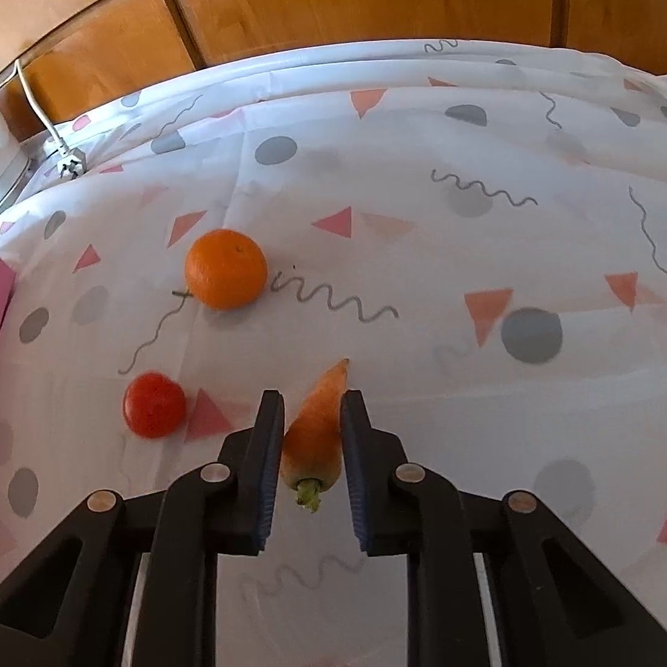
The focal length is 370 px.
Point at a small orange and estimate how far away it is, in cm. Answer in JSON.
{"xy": [226, 268], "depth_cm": 16.6}
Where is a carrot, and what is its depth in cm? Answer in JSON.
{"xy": [310, 468], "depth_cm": 10.2}
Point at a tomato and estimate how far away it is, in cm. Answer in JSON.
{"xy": [155, 408], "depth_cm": 14.2}
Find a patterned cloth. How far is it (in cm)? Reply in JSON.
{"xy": [549, 258], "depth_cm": 16.2}
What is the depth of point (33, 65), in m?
0.313
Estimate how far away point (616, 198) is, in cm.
15.6
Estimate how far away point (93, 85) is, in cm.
35.3
